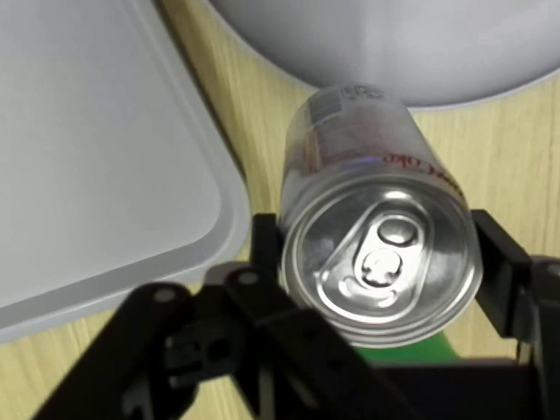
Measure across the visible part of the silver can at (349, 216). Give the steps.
True span ≈ 5.1 cm
Opposite edges: (280, 218), (469, 213)
Apparent span = √((469 - 280)² + (218 - 213)²) = 189 px
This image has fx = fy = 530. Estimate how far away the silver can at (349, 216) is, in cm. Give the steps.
Distance from the camera = focal length × true span / apparent span = 530 × 5.1 / 189 = 14.3 cm
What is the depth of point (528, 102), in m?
0.300
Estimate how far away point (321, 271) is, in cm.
15.2
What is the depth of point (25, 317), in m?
0.372
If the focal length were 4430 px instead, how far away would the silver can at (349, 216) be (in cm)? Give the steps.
Distance from the camera = focal length × true span / apparent span = 4430 × 5.1 / 189 = 119.5 cm
